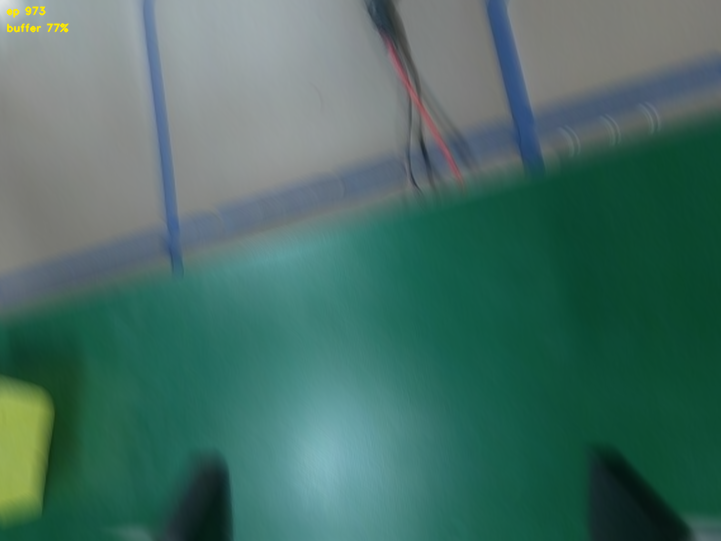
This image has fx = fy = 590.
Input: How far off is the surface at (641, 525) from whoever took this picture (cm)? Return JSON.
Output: {"estimate_cm": 11.7}
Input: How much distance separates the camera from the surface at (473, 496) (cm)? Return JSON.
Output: {"estimate_cm": 23.4}
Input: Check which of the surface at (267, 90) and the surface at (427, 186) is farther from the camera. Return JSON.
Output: {"estimate": "surface at (267, 90)"}
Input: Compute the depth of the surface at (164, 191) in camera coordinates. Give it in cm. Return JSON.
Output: {"estimate_cm": 40.1}
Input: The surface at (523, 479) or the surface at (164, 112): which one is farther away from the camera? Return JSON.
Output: {"estimate": "surface at (164, 112)"}
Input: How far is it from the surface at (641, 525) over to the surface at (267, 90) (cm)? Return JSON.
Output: {"estimate_cm": 32.1}
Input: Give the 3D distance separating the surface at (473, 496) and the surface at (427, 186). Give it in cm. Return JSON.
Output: {"estimate_cm": 15.8}
